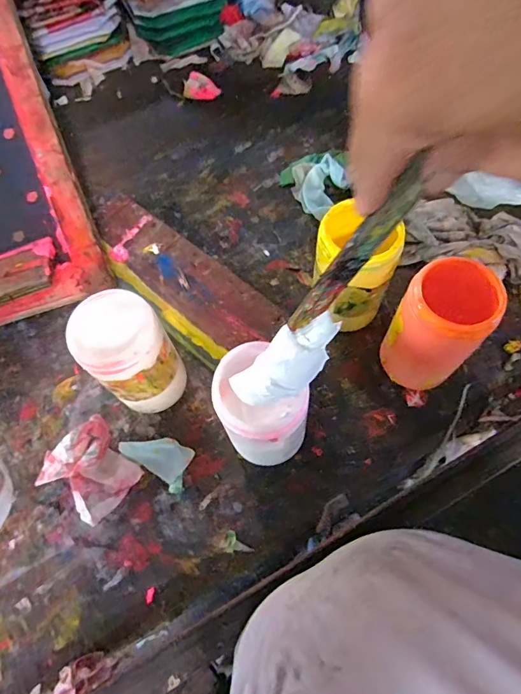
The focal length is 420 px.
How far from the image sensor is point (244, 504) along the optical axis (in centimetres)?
50.6

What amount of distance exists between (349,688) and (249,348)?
265 mm

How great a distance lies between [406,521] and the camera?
557 mm

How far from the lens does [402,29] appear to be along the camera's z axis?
0.11m

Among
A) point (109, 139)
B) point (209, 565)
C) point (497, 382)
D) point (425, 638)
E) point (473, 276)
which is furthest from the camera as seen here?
point (109, 139)

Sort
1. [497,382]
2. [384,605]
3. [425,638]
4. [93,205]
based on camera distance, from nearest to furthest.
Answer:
[425,638] → [384,605] → [497,382] → [93,205]

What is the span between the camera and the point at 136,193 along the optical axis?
738 millimetres

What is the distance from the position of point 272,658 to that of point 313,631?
0.149ft

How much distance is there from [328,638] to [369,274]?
34.7 cm

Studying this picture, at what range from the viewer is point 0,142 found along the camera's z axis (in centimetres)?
64.2

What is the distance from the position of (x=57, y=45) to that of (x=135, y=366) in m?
0.78

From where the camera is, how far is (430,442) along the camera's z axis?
0.56 m

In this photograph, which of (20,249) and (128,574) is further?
(20,249)

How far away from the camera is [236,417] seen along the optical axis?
1.288ft

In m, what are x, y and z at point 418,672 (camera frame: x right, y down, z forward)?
(0.099, 0.205, 0.264)

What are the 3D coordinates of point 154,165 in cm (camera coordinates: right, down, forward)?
(-19.2, -33.0, 76.4)

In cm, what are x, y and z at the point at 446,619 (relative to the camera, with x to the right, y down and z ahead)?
(12.6, 18.4, 28.5)

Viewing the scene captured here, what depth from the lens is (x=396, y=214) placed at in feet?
0.68

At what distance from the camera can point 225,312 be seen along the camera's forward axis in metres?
0.60

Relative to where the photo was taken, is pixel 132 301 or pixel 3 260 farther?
pixel 3 260

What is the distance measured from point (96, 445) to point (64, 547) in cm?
12.2

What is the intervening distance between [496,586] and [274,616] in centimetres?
19.5

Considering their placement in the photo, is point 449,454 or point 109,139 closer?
point 449,454
